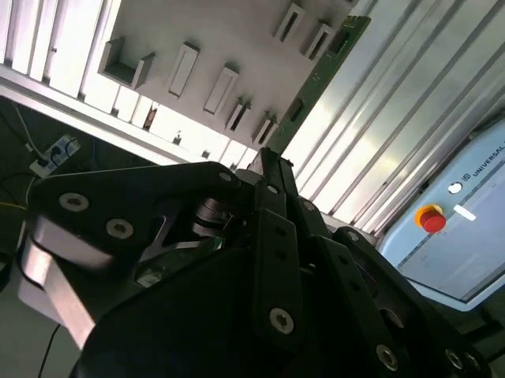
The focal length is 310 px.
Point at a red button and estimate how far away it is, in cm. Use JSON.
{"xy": [432, 220], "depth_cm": 40.0}
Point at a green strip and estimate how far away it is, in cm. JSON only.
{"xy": [323, 66], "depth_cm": 17.5}
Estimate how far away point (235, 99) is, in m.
0.359
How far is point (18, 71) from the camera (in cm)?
34.6
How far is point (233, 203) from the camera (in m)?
0.115
